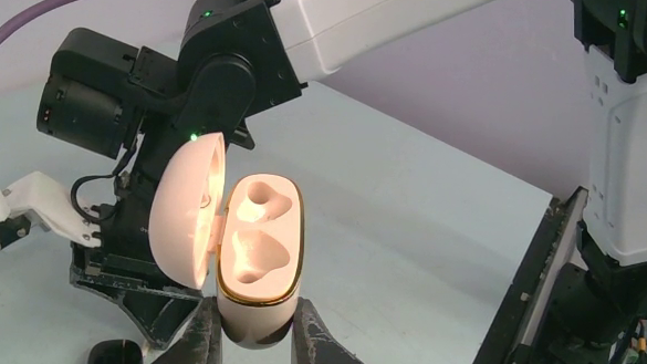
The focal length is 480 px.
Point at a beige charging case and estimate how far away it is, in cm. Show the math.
Pixel: (252, 237)
Edge pixels: (157, 190), (298, 285)
Size in pixels = sqrt((298 - 157)^2 + (285 - 190)^2) = 170 px
Physical size ≈ 4.3 cm
Distance = focal length * physical size / size in pixels = 480 * 4.3 / 170 = 12.1 cm
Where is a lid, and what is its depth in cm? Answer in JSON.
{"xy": [187, 198], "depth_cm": 11.6}
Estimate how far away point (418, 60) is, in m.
0.778
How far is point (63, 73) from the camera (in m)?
0.280
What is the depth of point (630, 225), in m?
0.373
